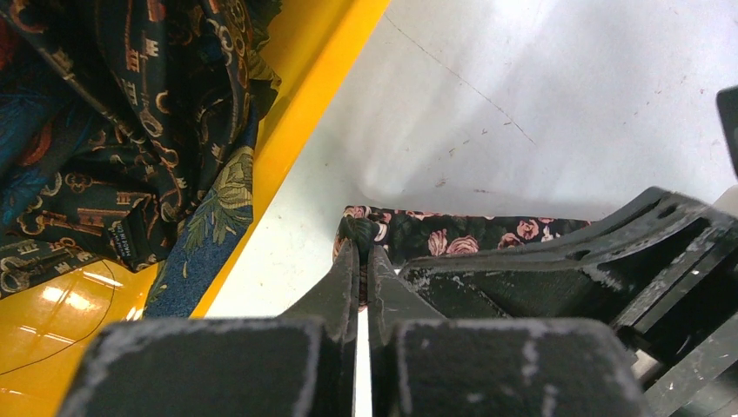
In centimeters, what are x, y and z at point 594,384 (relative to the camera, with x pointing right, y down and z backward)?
(1.9, 1.5, -3.1)

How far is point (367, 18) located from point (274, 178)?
0.067m

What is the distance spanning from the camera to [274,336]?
0.122 ft

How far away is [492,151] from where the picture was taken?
24.2 centimetres

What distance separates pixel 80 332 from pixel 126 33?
14.0 cm

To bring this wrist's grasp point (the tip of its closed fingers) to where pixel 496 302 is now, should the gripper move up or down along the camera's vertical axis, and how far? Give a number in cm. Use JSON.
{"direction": "down", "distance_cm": 2.3}

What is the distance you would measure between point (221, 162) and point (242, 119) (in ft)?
0.054

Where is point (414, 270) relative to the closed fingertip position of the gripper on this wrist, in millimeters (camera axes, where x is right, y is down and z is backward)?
(23, 11, -26)

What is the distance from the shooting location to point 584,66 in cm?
26.2

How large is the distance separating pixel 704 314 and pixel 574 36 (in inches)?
8.10

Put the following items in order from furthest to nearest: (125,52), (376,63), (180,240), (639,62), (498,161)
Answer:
(639,62) > (498,161) > (376,63) > (180,240) > (125,52)

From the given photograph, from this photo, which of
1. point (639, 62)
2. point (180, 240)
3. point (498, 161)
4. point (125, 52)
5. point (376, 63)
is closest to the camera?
point (125, 52)

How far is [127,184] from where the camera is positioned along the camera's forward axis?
143 mm

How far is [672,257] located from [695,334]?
0.025 metres

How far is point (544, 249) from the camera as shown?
163mm

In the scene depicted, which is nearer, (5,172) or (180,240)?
(5,172)

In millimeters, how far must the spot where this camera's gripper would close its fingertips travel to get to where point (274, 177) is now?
46

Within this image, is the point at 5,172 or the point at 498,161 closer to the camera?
the point at 5,172

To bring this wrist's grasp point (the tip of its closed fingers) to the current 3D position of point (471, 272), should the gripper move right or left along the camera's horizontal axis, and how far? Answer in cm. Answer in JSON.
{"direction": "right", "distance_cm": 4.6}

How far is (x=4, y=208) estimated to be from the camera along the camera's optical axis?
0.099 metres

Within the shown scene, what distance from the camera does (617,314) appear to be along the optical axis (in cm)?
13.8

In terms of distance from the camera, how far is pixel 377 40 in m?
0.202

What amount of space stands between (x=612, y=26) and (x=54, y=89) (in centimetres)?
32.4

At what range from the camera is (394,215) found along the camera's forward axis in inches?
8.26

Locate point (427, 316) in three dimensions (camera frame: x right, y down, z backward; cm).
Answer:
(1.2, 2.3, -7.9)

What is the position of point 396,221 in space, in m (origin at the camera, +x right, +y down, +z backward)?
(0.014, 0.007, -0.209)

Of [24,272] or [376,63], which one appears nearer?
[24,272]
